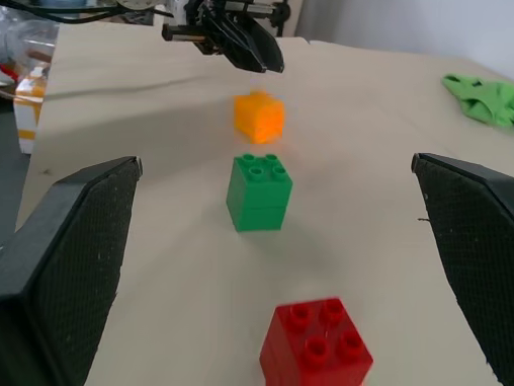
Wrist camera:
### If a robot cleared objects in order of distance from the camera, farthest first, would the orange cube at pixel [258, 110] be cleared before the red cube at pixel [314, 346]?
Yes.

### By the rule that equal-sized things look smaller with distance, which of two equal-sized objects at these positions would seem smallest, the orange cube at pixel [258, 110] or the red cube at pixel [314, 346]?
The orange cube.

